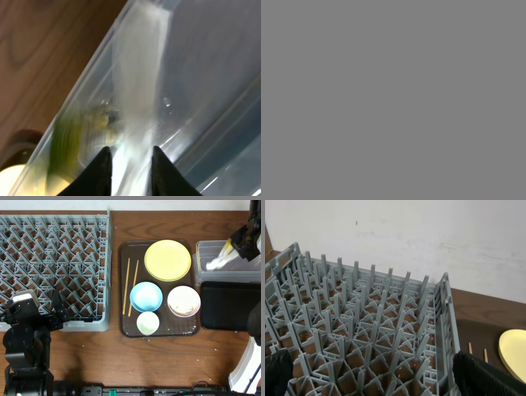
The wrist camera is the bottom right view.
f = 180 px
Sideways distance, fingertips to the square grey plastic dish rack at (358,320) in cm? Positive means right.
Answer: -3.2
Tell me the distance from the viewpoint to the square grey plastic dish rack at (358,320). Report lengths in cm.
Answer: 45.6
